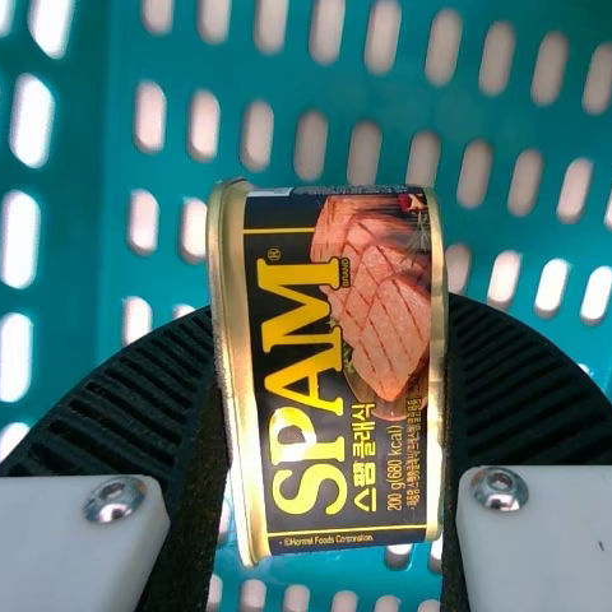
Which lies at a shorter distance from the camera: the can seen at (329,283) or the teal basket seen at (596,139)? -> the can
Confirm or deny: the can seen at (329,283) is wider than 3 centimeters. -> yep
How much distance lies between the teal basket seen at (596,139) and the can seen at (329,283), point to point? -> 11.6 centimeters
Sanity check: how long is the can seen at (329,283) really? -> 7.9 centimeters
